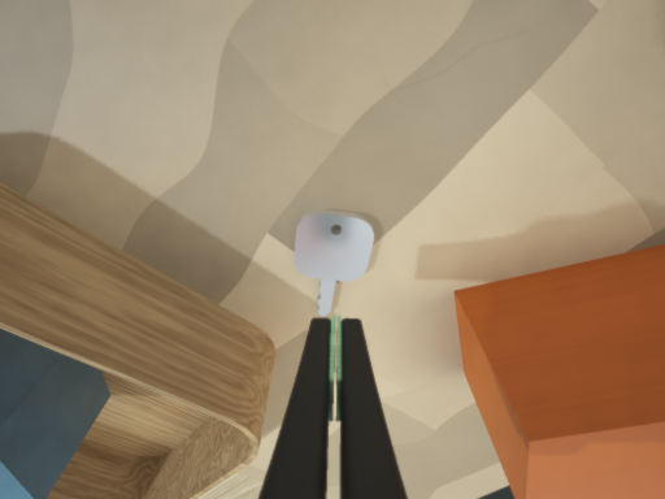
Guess how far the block @ <573, 376> is from the lens. Answer in a sentence.
That's 90 mm.
Camera-to-spot at pixel <435, 438> range? Answer in a sentence.
The depth is 191 mm.
camera to the cube @ <42, 413> distance pls
Tell me briefly.
Looks like 119 mm.
What's the range from the camera to the tray @ <142, 346>? Tell me briefly.
Roughly 101 mm from the viewpoint.
